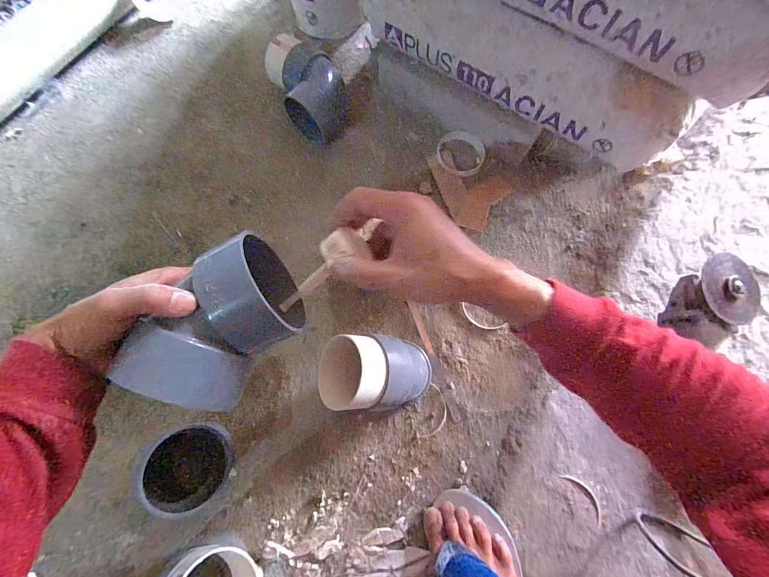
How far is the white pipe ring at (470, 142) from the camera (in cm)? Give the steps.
Edges: (435, 153), (486, 153)
Physical size ≈ 9.5 cm
Size in the image = 486 - 435 = 51 px
Focal length ≈ 330 px
Distance from the camera = focal length * physical size / size in the image = 330 * 9.5 / 51 = 61.5 cm
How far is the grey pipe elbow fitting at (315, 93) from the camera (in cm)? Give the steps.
Edges: (317, 52), (318, 145)
Physical size ≈ 17.4 cm
Size in the image = sqrt((318 - 317)^2 + (145 - 52)^2) = 93 px
Distance from the camera = focal length * physical size / size in the image = 330 * 17.4 / 93 = 61.7 cm
